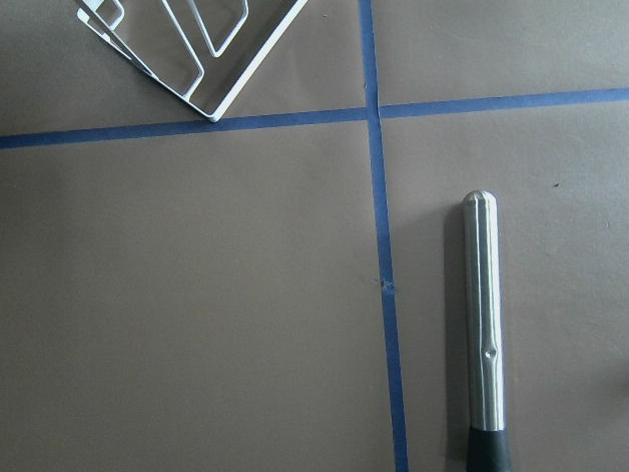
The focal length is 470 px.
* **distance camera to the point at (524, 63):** 14 inches.
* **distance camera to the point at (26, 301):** 14 inches.
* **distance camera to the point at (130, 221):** 14 inches.
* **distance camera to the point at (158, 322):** 14 inches.
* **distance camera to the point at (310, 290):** 14 inches.
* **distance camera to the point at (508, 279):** 14 inches.
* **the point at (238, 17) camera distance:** 14 inches.
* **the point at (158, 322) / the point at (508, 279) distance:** 11 inches.
